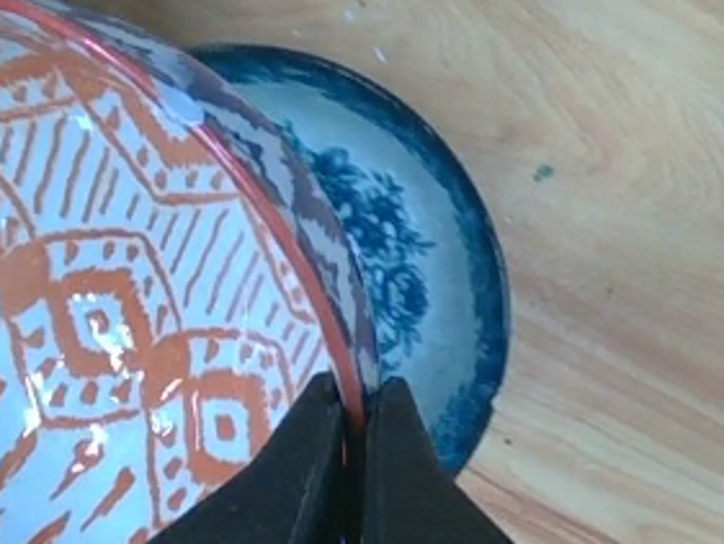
### How far away from the viewer does pixel 14,70 sit in cm? Reply in plain English.
About 16.7 cm.

### which one closer to camera, pixel 109,540 or pixel 279,163? Reply in plain English.
Pixel 279,163, it seems.

### I want to know how far pixel 575,212 is from the camera. Report lengths in cm. Reply in plain English.
I'd estimate 32.7 cm.

### i need the depth for pixel 691,241
Report lengths in cm. Reply in plain English.
Around 32.9 cm.

### please estimate depth for pixel 562,58
Report lengths in cm. Reply in plain English.
The depth is 32.2 cm.

### Pixel 570,34 — depth in cm? Reply in plain English.
Its depth is about 32.1 cm.

### Could you tell me how far apart pixel 691,241 and pixel 14,70 really are in cm? Reply in plain English.
I'd say 22.2 cm.

